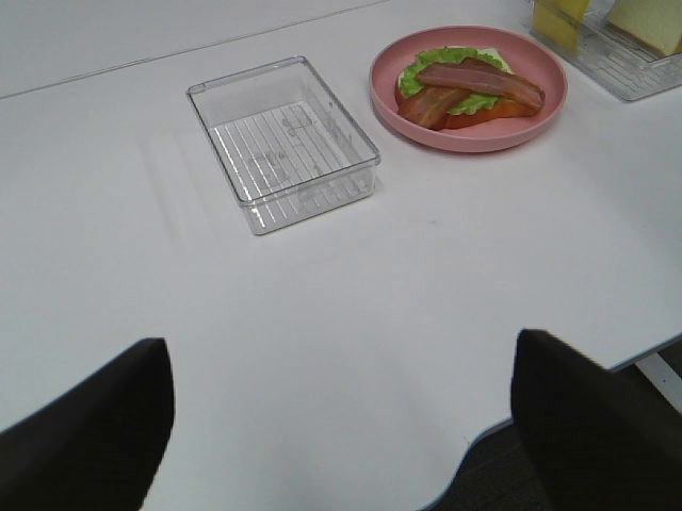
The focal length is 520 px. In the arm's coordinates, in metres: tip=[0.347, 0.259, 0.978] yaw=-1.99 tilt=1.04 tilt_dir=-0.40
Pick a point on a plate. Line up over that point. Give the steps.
Plate: at (470, 144)
Spot straight below the gripper: below the image
Error right in the image ≈ 0.126 m
Error up in the image ≈ 0.336 m
Image right, in the arm's axes = (cos(yaw), sin(yaw)) = (cos(-1.99), sin(-1.99)) = (-0.407, -0.913)
Image up, in the arm's axes = (-sin(yaw), cos(yaw)) = (0.913, -0.407)
Move = error right × image right + error up × image up = 0.126 × (-0.407, -0.913) + 0.336 × (0.913, -0.407) = (0.255, -0.252) m
New position = tip + move = (0.347, 0.259) + (0.255, -0.252) = (0.602, 0.007) m
Distance to move = √(0.255² + (-0.252)²) = 0.359 m
Lined up before moving (within 0.02 m)? 0.359 ≥ 0.02, so no
